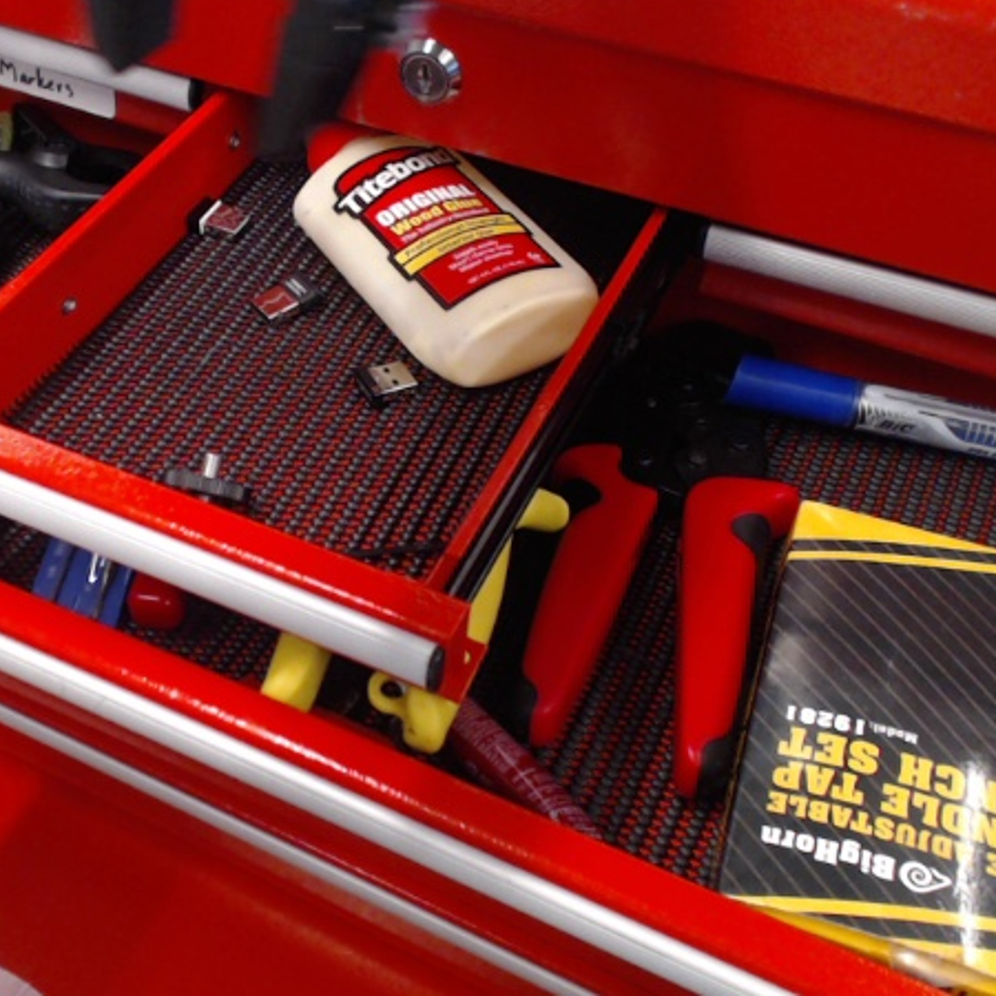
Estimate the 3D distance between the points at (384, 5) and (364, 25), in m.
0.007
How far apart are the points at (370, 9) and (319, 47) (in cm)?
1.4
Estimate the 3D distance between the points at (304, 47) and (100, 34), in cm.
6.3
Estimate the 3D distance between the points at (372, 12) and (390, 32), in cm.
0.6
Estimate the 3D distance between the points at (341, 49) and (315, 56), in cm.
0.6
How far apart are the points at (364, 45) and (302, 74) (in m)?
0.017
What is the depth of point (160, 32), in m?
0.353
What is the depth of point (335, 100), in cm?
33.7
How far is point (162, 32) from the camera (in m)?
0.354
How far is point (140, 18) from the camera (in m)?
0.342
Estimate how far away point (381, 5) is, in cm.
29.7
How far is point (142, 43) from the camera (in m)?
0.349
